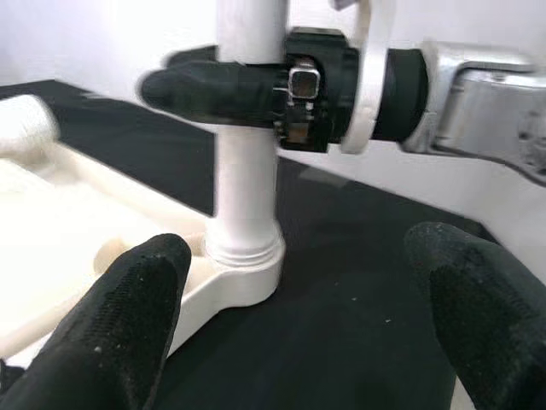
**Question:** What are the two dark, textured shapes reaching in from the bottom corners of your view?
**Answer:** They are the fingers of your own gripper.

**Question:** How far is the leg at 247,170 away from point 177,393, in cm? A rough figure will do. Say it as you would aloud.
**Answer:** fourteen centimetres

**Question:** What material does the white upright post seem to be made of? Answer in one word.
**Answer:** Plastic

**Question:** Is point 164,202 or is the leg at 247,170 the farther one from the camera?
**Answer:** point 164,202

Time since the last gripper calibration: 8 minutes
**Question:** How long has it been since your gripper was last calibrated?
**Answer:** It has been 8 minutes since the last gripper calibration.

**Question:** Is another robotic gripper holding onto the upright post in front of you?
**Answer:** Yes, another gripper has its dark fingers around the post.

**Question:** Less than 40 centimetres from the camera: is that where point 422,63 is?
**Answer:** yes

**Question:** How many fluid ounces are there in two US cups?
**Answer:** There are 16 US fluid ounces in two US cups.

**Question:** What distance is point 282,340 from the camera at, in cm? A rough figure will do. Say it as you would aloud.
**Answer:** twenty-four centimetres

